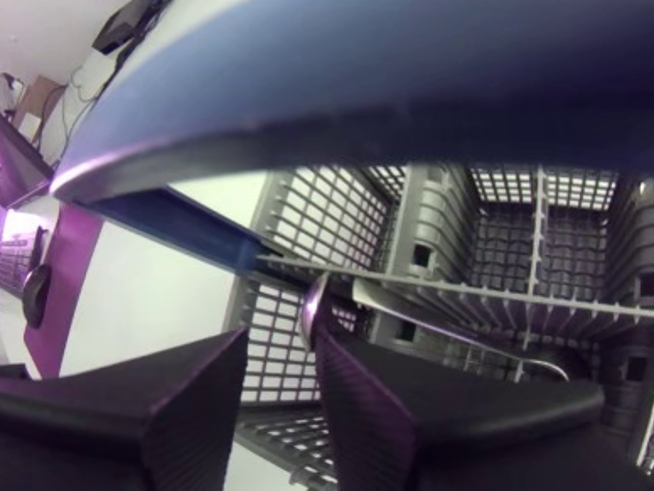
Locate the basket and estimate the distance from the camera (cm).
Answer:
[572, 242], 20.5 cm

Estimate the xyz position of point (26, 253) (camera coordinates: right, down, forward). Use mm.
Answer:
(-660, 23, 657)

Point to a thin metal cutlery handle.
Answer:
(316, 311)

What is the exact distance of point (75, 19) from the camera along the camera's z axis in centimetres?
95.2

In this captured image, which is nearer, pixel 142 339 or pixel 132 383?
pixel 132 383

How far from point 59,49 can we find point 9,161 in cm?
94.2

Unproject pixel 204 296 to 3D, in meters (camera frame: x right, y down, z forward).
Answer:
(-0.112, 0.047, 0.339)

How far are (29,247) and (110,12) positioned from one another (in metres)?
0.787

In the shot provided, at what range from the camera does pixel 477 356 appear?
0.206m

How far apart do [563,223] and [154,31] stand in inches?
33.10

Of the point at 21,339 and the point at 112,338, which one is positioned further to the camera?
the point at 21,339

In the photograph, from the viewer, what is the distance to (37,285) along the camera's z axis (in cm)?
54.9

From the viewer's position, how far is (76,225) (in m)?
0.568

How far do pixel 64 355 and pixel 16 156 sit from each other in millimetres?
491

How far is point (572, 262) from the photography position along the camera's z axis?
7.97 inches

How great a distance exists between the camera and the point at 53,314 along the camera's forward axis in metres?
0.530

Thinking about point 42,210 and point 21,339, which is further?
point 42,210

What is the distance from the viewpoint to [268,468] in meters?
0.251

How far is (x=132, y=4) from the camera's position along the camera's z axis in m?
0.721
